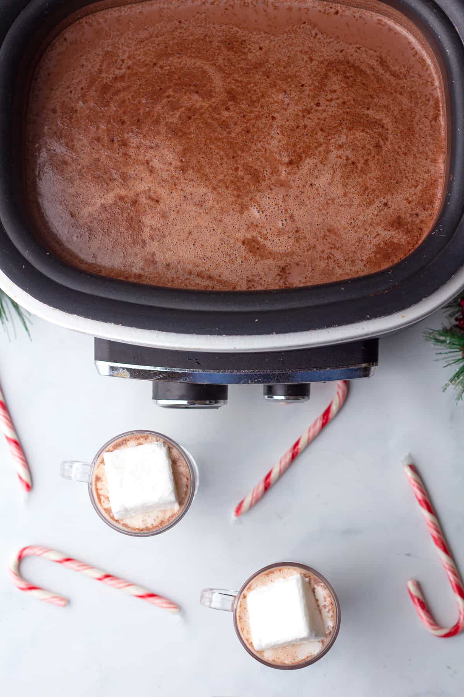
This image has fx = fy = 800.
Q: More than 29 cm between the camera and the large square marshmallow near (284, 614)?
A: yes
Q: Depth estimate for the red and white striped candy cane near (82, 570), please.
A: 62.2 cm
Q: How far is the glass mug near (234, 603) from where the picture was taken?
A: 59.5 cm
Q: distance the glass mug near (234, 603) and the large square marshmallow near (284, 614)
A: 4.7 cm
